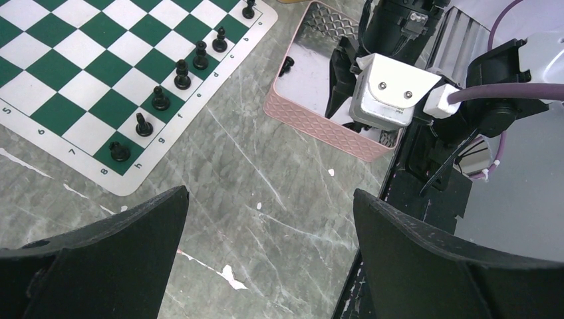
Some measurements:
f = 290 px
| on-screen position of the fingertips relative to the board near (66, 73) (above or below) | below |
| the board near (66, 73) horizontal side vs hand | left |
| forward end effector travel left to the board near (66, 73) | 7.6 inches |
